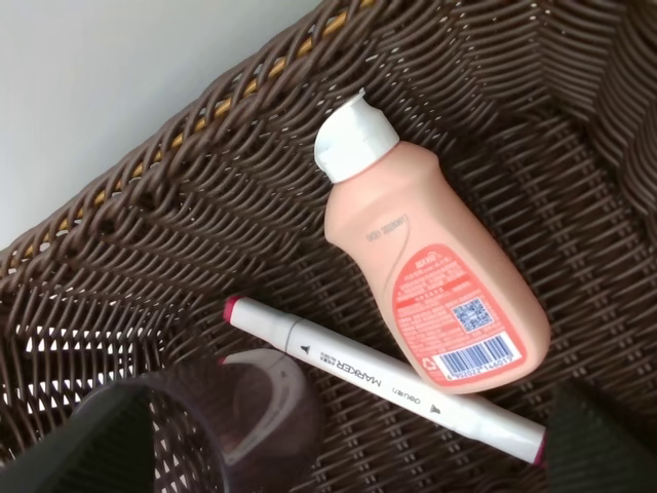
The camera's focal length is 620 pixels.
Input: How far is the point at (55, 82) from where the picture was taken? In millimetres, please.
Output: 266
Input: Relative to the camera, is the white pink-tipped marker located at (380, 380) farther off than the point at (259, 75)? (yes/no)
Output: yes
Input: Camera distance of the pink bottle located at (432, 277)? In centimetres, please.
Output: 22.1
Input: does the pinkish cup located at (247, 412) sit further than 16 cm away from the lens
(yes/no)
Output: yes
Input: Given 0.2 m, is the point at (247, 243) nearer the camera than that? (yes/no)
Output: no
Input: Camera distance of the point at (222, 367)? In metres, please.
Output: 0.250
